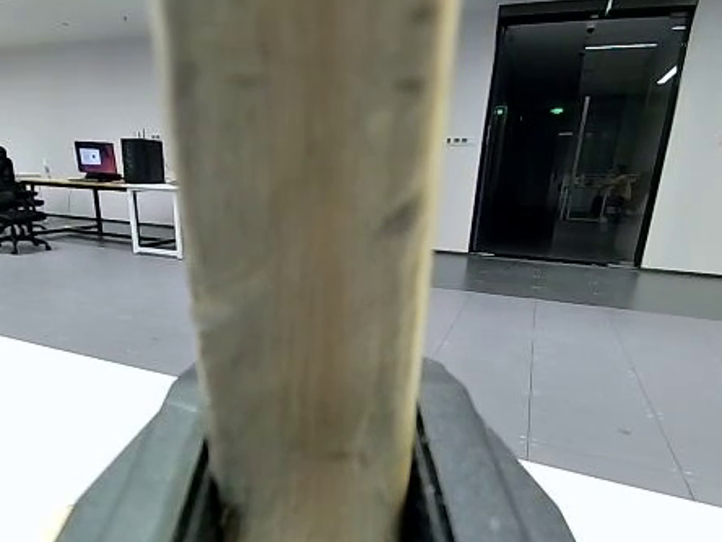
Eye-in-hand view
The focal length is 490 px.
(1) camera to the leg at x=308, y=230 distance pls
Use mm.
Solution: 49
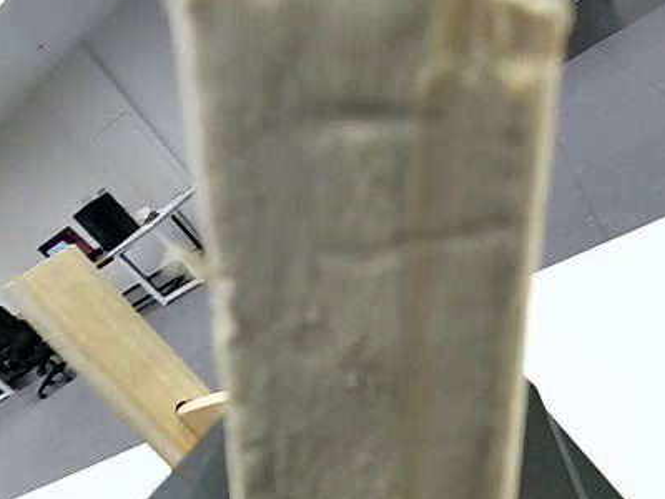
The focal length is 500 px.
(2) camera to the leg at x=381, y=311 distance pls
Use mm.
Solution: 47
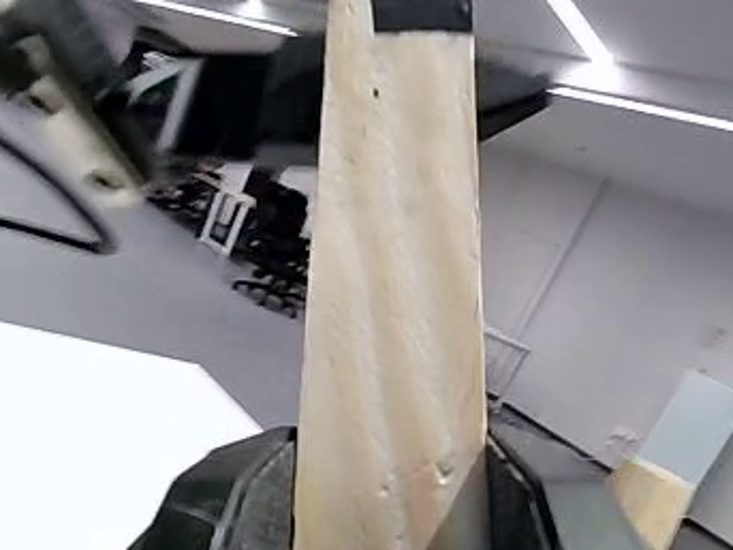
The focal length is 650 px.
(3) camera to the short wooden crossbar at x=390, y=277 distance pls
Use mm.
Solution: 101
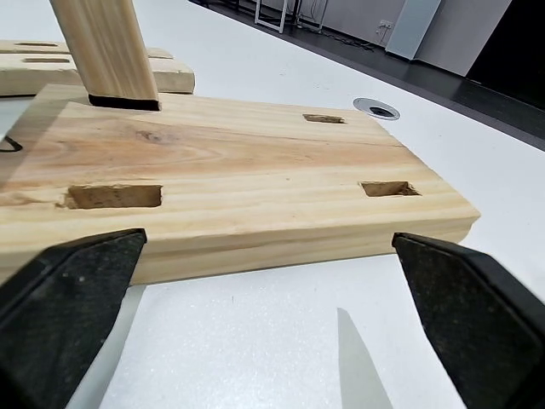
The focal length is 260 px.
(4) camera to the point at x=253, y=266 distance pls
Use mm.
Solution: 121
